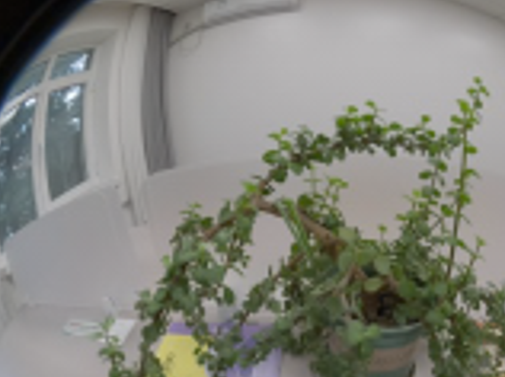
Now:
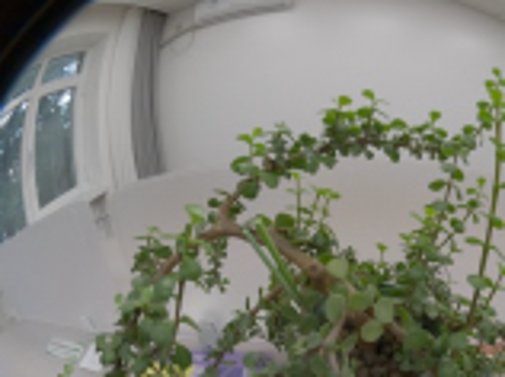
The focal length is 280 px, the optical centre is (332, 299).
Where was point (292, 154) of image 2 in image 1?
[311, 150]
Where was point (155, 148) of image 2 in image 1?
[165, 144]
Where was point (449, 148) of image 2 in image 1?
[437, 146]
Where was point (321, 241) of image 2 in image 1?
[332, 221]
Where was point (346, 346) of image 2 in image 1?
[354, 290]
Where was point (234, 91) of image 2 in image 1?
[243, 89]
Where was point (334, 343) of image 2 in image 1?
[344, 287]
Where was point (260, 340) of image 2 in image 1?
[274, 314]
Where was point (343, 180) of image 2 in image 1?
[350, 172]
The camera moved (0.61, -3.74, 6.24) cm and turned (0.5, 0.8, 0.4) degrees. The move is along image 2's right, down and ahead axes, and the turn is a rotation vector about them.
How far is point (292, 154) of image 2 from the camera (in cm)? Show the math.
In image 1: (311, 150)
Lens distortion: too large to triangulate
Estimated depth ≈ 20.7 cm
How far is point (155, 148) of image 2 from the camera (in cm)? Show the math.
In image 1: (165, 144)
Lens distortion: too large to triangulate
Estimated depth ≈ 149.3 cm
